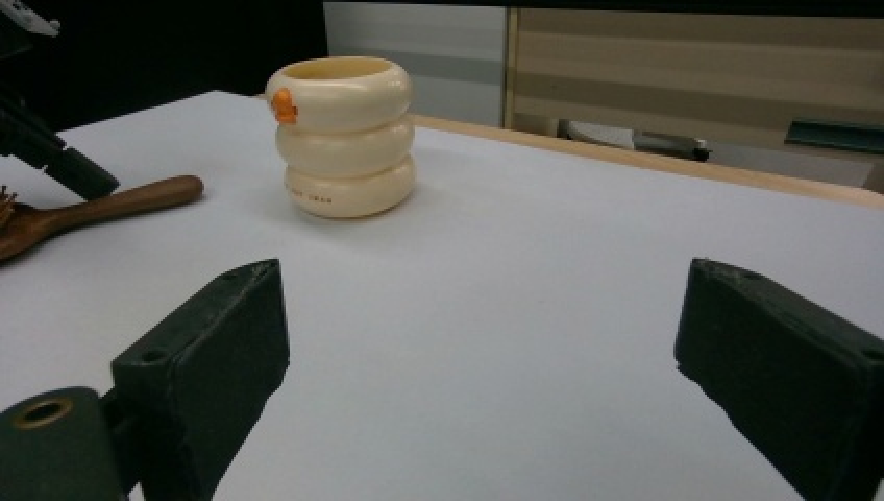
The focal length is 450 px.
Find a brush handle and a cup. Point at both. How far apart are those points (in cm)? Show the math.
Brush handle: at (169, 193), depth ≈ 35.3 cm
Cup: at (338, 99), depth ≈ 28.7 cm
Offset in the image plane ≈ 15.6 cm
Depth offset = 35.3 − 28.7 = 6.6 cm
Total distance = √(offset in the image plane² + depth offset²) = √(15.6² + 6.6²) = 16.9 cm
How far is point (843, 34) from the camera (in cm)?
103.9
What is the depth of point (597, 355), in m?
0.219
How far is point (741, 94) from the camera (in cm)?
120.4
